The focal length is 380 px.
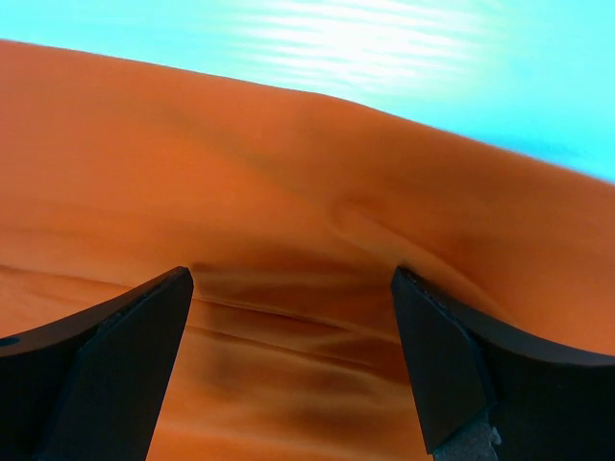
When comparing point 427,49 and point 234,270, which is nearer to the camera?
point 427,49

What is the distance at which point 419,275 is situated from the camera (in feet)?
0.454

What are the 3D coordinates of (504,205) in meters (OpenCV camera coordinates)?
(0.071, -0.011, 0.134)

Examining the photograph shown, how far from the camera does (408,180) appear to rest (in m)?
0.138

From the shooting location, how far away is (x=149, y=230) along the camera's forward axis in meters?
0.163

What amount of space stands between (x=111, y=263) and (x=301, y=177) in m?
0.095

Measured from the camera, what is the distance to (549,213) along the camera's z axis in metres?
0.131

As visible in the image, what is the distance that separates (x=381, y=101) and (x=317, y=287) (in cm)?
7.7

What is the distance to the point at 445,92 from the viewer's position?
12.7 cm

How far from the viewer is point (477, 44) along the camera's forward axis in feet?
0.398

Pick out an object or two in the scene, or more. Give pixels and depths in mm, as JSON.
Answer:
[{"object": "cloth", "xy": [289, 327], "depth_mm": 165}]

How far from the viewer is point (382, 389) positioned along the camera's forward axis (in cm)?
16.5

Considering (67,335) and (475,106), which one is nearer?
(67,335)

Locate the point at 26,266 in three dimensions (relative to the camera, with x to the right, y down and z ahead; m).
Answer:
(-0.132, 0.014, 0.175)

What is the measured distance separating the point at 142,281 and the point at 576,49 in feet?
0.604

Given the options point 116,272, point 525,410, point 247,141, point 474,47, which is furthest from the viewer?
point 116,272

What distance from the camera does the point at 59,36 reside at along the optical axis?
0.146 m

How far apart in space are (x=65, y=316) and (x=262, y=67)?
0.149m
